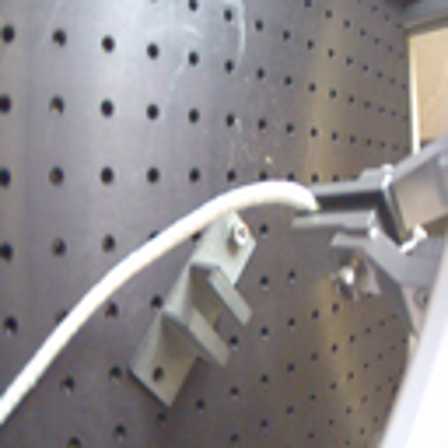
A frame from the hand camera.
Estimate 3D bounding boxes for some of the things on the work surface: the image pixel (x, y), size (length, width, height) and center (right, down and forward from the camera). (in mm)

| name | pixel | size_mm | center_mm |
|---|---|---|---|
| gray metal bracket | [183, 330] | [87, 31, 29] | [-9, 33, 189] |

